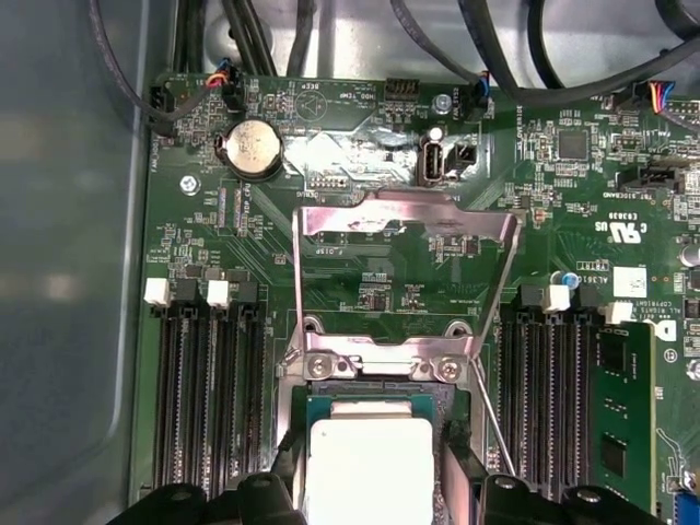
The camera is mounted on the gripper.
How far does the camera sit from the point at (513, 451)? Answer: 0.158m.
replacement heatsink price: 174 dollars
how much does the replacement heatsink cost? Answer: the replacement heatsink costs 174 dollars.
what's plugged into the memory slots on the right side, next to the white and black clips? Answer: ram
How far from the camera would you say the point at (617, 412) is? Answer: 0.143m.
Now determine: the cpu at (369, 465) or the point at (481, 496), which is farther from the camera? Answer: The cpu at (369, 465).
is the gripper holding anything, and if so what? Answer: looks like the cpu
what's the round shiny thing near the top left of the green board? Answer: it's a coin cell battery.
